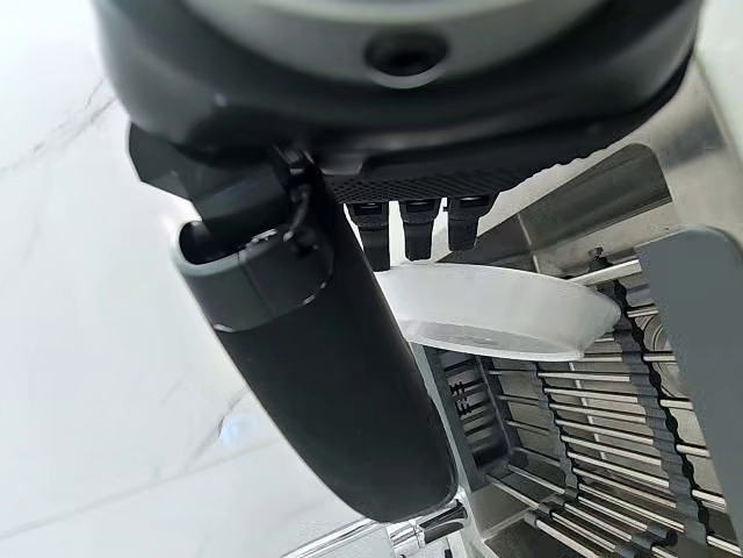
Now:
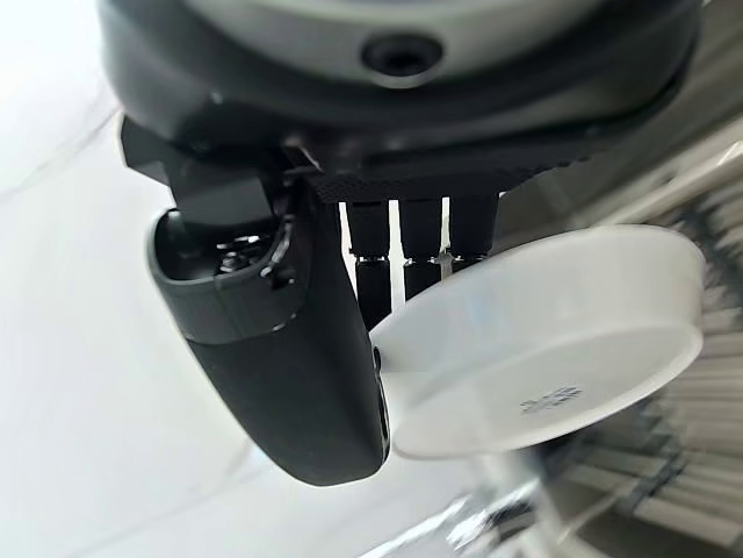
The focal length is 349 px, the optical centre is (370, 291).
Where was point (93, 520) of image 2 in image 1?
[61, 490]
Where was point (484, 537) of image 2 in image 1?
[416, 536]
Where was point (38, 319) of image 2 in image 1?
[23, 298]
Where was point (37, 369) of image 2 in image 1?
[19, 346]
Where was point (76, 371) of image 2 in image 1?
[55, 351]
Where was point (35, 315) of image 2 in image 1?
[20, 294]
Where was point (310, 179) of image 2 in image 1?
on the gripper
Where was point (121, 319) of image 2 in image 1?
[103, 305]
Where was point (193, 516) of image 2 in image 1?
[155, 494]
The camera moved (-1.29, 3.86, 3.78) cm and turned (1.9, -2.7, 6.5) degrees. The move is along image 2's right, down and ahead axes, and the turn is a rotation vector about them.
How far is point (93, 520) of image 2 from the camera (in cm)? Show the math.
Match in image 1: (61, 490)
Lens distortion: small
With the camera's turn undone = (61, 490) rotated by (-1.9, 2.7, -6.5) degrees = (107, 530)
Parallax in x = 107 - 93 = 14 px
Pixels from centre = 107 - 370 = -263 px
Depth = (focal length × move right - pixels from centre × move ahead) / parallax = (349 × (-1.29) - (-263) × 3.78) / 14 = (-450.21 - (-994.14)) / 14 = 543.93 / 14 = 38.9 cm
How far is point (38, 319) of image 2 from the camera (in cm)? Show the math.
Match in image 1: (23, 298)
Lens distortion: small
With the camera's turn undone = (23, 298) rotated by (-1.9, 2.7, -6.5) degrees = (57, 346)
Parallax in y = 346 - 319 = 27 px
Pixels from centre = 346 - 291 = 55 px
Depth = (focal length × move down - pixels from centre × move ahead) / parallax = (349 × 3.86 - 55 × 3.78) / 27 = (1347.14 - 207.9) / 27 = 1139.24 / 27 = 42.2 cm
